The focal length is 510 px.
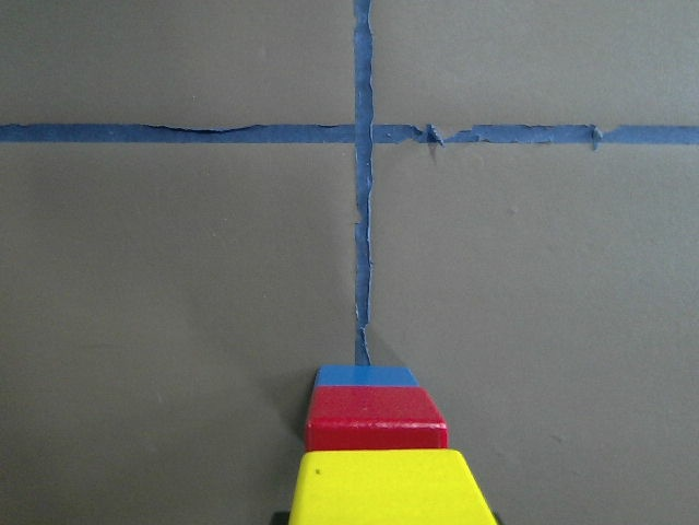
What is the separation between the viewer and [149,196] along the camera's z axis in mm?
274

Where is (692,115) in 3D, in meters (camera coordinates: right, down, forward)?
(0.188, -0.082, 0.277)

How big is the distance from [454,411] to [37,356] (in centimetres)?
22.9

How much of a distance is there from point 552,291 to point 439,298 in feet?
0.20

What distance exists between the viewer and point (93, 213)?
27.4cm

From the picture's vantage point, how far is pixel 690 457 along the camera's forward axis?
281 millimetres

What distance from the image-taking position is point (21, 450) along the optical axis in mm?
276

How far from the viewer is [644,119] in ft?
0.91

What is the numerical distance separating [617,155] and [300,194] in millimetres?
174

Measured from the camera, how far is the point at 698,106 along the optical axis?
0.908 feet

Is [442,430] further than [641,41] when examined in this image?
No

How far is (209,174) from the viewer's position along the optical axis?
0.899 ft

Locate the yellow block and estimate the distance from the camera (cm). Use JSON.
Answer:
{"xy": [382, 488], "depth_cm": 14.7}

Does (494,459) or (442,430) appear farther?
(494,459)

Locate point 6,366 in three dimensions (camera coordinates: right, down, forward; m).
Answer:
(-0.187, 0.055, 0.275)

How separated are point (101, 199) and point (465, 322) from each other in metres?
0.21

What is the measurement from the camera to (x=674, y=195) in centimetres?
27.8
